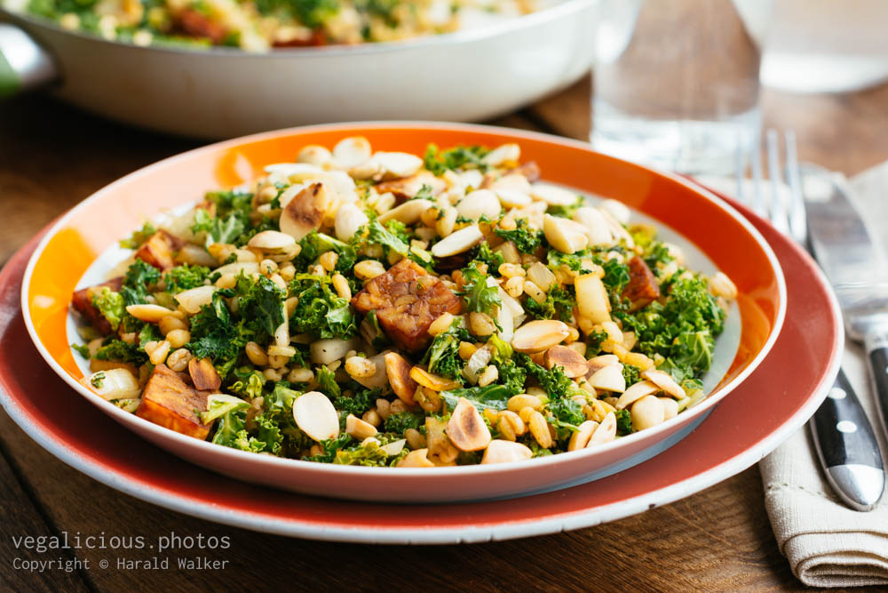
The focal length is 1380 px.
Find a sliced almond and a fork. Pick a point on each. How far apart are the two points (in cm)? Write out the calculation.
Sliced almond: pixel (305, 211), depth ≈ 44.1 cm
Fork: pixel (843, 390), depth ≈ 44.3 cm
Gap across the image ≈ 18.1 cm
Depth gap = 44.3 - 44.1 = 0.2 cm
Distance = sqrt(gap across the image^2 + depth gap^2) = sqrt(18.1^2 + 0.2^2) = 18.1 cm
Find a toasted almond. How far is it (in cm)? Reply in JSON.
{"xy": [539, 335], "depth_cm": 41.3}
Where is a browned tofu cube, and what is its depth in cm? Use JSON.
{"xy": [407, 303], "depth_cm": 41.2}
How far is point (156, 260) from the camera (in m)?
0.456
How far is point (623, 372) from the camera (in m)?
0.417
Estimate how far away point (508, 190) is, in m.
0.466
